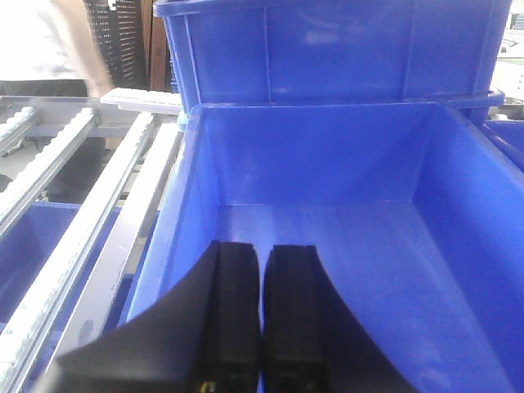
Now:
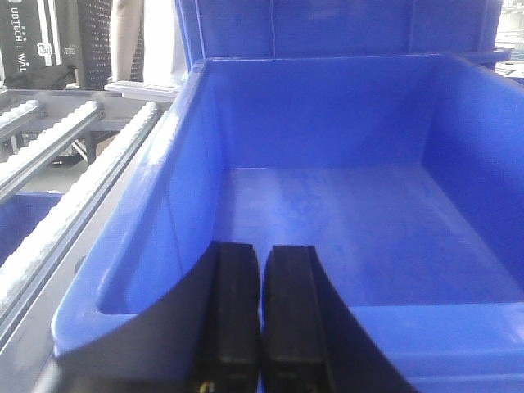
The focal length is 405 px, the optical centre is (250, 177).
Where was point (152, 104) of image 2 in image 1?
[148, 113]
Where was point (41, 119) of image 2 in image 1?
[38, 125]
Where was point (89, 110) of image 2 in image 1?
[87, 118]
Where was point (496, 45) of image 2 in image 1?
[491, 85]
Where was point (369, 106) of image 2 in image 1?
[362, 150]
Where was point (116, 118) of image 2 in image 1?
[113, 124]
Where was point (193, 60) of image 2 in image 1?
[190, 105]
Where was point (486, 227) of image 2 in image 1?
[468, 286]
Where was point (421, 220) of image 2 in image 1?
[407, 271]
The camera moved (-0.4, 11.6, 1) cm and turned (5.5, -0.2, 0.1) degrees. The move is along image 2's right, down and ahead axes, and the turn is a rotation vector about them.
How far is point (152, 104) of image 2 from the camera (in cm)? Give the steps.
Same point in image 1: (148, 113)
Lens distortion: small
Without the rotation = (148, 113) rotated by (-5.5, 0.2, -0.1) degrees = (150, 153)
Shift in y = 153 − 104 = 49 px
Pixels from centre = 153 − 177 = -24 px
Depth = (focal length × move down − pixels from centre × move ahead) / shift = (405 × 11.6 − (-24) × 1) / 49 = (4698 − (-24)) / 49 = 4722 / 49 = 96.4 cm
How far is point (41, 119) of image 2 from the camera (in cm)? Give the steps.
Same point in image 1: (38, 125)
Lens distortion: small
Without the rotation = (38, 125) rotated by (-5.5, 0.2, -0.1) degrees = (41, 165)
Shift in y = 165 − 119 = 46 px
Pixels from centre = 165 − 177 = -12 px
Depth = (focal length × move down − pixels from centre × move ahead) / shift = (405 × 11.6 − (-12) × 1) / 46 = (4698 − (-12)) / 46 = 4710 / 46 = 102.4 cm
